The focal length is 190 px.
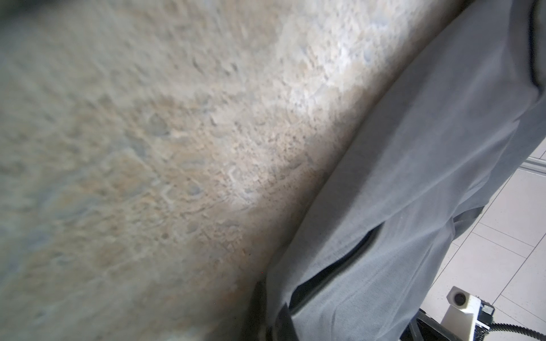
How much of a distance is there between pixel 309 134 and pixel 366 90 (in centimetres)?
3.0

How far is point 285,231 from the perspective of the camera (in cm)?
9.1

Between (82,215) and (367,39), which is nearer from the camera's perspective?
(82,215)

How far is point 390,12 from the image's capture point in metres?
0.069

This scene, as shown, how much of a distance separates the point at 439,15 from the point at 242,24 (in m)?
0.089

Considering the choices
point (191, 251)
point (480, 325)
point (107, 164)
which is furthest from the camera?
point (480, 325)

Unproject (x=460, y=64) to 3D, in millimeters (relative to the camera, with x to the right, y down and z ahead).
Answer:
(78, -43, 77)

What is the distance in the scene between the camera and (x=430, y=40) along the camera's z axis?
0.082 m

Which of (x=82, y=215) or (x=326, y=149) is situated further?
(x=326, y=149)

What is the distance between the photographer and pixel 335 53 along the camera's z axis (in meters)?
0.063

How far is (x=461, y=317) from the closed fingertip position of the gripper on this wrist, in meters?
0.427

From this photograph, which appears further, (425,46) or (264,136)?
(425,46)

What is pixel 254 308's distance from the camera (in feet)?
0.237

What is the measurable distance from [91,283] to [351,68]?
0.332 feet

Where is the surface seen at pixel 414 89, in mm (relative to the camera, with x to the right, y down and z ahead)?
(59, -34, 76)

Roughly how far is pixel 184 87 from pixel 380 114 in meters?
0.074

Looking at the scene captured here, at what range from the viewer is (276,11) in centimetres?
4.8

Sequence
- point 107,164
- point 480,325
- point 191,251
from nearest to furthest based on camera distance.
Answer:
point 107,164 < point 191,251 < point 480,325

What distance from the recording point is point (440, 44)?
0.077 metres

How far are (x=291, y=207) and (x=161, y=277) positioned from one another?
5.4 centimetres

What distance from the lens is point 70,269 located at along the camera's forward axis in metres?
0.046

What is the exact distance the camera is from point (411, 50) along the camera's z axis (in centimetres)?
7.8

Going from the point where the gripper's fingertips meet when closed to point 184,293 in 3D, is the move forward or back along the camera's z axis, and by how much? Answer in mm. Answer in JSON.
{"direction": "back", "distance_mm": 24}

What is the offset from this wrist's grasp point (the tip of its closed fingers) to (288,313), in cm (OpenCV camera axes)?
(0.9, -0.5, -2.4)

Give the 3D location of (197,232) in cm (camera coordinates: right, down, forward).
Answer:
(-2.2, 1.6, 6.2)

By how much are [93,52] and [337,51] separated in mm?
65

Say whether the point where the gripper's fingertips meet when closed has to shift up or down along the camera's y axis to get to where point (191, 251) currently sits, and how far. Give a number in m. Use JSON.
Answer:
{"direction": "up", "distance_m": 0.028}
